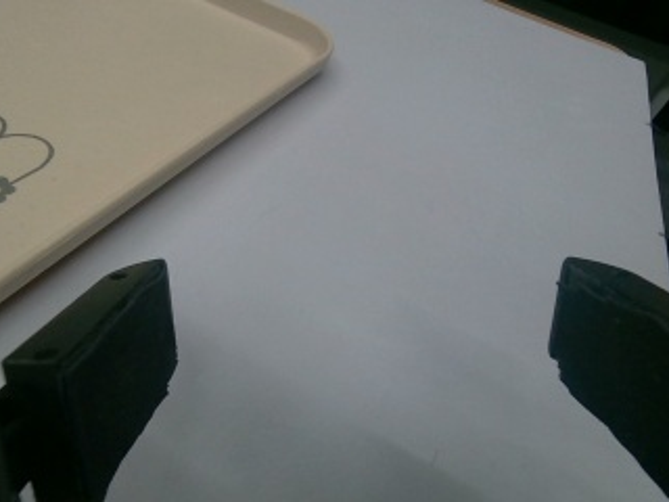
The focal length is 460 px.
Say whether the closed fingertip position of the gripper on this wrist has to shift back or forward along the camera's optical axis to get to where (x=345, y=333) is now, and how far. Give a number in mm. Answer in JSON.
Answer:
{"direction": "forward", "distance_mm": 34}

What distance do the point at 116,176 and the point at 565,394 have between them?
0.572 feet

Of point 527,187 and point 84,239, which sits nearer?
point 84,239

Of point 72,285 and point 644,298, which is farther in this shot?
point 72,285

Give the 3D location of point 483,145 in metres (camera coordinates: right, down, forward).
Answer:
(0.081, -0.057, 0.248)

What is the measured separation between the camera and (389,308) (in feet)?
0.516

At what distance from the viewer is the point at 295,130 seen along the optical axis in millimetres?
213

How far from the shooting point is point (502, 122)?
0.889 feet

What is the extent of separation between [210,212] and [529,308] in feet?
0.413

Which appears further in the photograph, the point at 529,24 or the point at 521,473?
the point at 529,24

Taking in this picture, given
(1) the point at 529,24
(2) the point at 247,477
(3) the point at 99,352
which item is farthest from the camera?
(1) the point at 529,24

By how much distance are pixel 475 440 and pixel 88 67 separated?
218 millimetres

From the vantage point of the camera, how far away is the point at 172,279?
0.143 meters

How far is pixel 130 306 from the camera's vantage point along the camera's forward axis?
0.242 feet

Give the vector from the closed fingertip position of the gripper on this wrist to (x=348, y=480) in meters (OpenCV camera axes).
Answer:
(-0.002, 0.051, 0.004)

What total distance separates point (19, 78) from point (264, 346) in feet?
0.518

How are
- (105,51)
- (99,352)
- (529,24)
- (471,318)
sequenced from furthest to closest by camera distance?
(529,24)
(105,51)
(471,318)
(99,352)

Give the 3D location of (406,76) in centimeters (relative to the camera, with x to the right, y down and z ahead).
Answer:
(4.4, -10.7, 28.0)

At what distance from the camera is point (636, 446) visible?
7.7 centimetres

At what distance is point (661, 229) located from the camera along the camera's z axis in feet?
0.778

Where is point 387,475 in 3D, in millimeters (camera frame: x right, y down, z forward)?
(14, 60, 120)

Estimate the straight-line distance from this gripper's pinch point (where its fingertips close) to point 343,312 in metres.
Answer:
0.041

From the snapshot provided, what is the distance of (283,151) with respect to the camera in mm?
200

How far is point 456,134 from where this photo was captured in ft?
0.812

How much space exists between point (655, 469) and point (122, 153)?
0.181 meters

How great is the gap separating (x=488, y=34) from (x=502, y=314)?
0.939 feet

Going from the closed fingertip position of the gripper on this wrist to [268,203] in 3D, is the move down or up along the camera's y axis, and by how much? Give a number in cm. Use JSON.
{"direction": "up", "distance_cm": 2.7}
